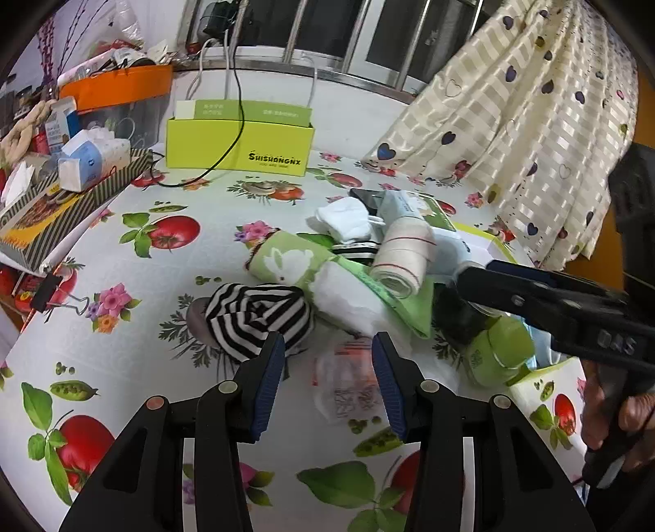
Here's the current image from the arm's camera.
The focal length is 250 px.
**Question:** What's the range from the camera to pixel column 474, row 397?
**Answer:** Roughly 187 mm.

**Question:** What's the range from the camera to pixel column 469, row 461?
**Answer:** Roughly 139 mm.

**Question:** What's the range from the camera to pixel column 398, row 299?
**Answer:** Roughly 203 mm.

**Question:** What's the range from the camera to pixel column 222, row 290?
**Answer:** Roughly 194 mm.

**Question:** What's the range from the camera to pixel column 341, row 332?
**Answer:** Roughly 212 mm.

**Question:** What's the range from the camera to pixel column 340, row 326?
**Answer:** Roughly 193 mm.

